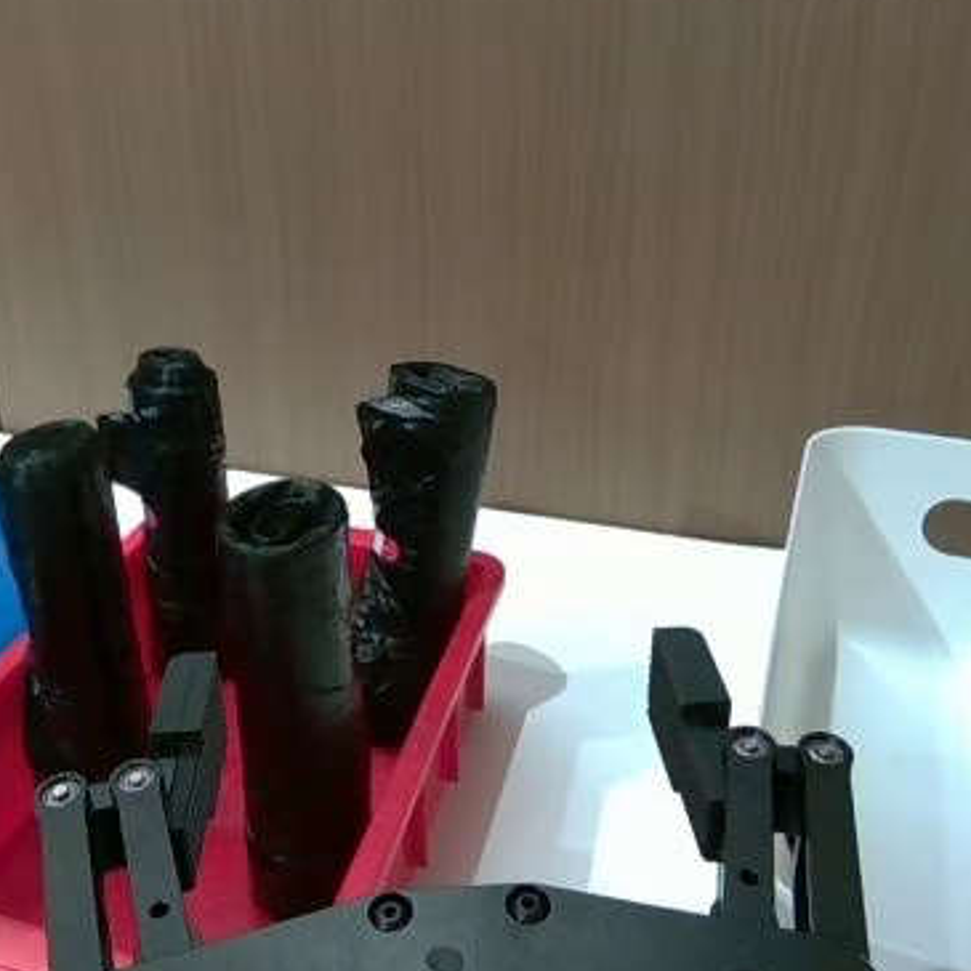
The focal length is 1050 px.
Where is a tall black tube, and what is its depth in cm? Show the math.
Pixel: (83, 716)
Endpoints: (23, 608), (128, 593)
Apparent span = sqrt((128 - 23)^2 + (608 - 593)^2) = 106 px
Real span: about 3.7 cm
Distance = focal length * real span / apparent span = 1050 * 3.7 / 106 = 36.7 cm
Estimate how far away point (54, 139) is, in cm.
66.6
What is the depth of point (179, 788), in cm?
13.9
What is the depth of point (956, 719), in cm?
46.5
